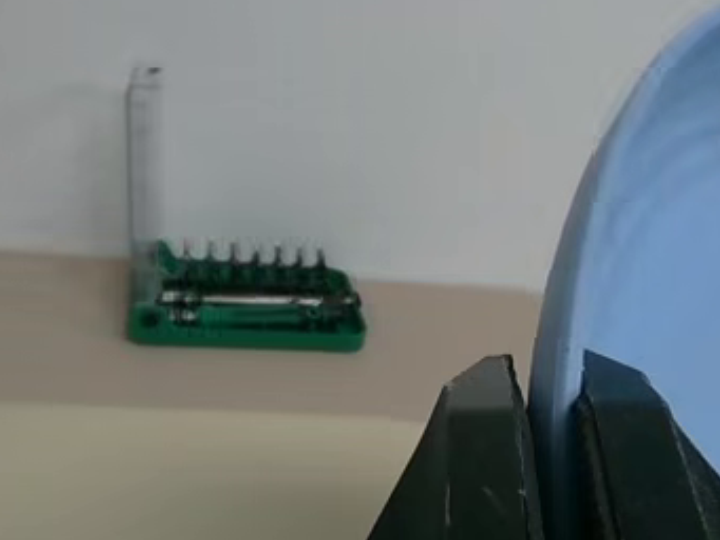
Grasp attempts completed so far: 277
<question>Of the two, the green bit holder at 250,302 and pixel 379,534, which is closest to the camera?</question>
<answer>Looks like pixel 379,534.</answer>
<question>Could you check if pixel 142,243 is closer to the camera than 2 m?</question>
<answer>yes</answer>
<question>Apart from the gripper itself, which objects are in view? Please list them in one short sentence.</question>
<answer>The objects in view are a green case of tool bits with a clear upright lid and a light blue, curved object resembling a bowl.</answer>
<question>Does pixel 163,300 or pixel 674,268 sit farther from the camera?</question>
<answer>It would be pixel 163,300.</answer>
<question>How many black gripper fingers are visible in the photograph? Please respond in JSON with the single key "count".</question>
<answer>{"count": 2}</answer>
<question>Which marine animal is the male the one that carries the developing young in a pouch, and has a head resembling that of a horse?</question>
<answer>The seahorse</answer>
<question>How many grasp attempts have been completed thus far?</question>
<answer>277 grasp attempts</answer>
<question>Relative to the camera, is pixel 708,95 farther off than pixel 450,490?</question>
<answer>yes</answer>
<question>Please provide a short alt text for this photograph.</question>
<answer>A gripper grasps the rim of a blue object near an open green case of tool bits.</answer>
